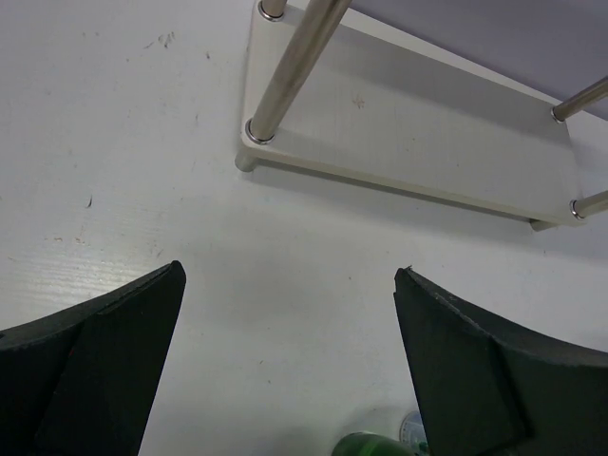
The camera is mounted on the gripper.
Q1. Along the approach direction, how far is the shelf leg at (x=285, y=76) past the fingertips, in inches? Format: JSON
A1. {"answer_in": 7.4}

